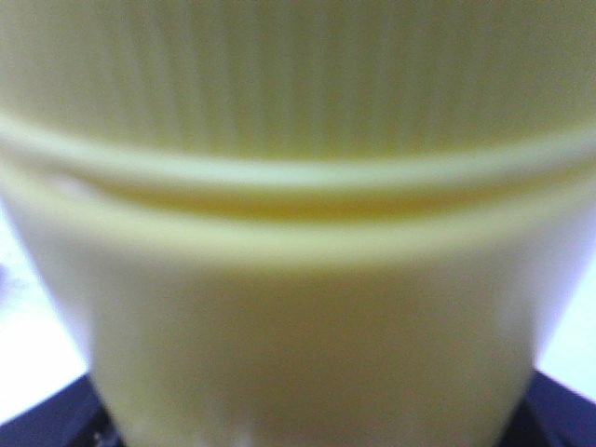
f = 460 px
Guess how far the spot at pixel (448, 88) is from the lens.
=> It's roughly 14.3 cm from the lens.
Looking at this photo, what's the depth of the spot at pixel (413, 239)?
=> Around 12.1 cm.
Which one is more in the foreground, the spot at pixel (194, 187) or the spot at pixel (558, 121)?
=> Looks like the spot at pixel (194, 187).
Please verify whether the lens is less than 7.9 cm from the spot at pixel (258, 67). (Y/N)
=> N.
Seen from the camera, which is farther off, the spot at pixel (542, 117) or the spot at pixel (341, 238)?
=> The spot at pixel (542, 117) is further away.
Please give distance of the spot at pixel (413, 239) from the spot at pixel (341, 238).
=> Roughly 1.9 cm in a straight line.
